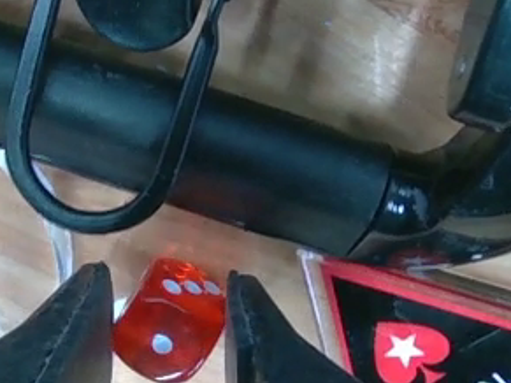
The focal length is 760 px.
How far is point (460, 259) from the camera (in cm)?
12.4
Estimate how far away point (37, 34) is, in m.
0.11
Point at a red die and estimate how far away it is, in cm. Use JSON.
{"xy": [165, 332], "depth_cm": 13.8}
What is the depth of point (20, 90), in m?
0.12
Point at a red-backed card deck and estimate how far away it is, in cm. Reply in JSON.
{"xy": [439, 332], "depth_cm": 14.4}
